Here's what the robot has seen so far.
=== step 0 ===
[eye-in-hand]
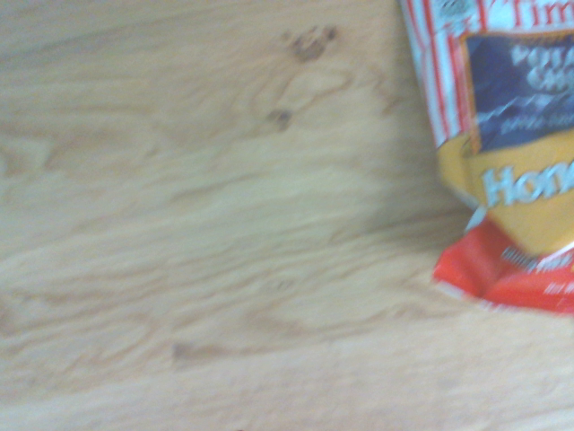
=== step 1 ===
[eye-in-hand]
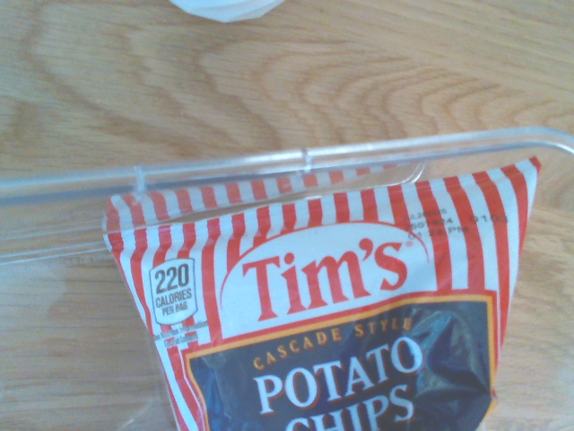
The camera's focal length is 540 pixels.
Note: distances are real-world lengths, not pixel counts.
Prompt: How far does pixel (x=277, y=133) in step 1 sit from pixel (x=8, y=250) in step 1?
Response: 9.8 cm.

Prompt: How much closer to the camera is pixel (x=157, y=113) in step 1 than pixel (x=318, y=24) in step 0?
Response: 9.4 cm.

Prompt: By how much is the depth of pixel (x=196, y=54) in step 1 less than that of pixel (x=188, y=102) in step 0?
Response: 8.1 cm.

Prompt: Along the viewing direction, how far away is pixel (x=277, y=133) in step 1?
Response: 20.3 cm.

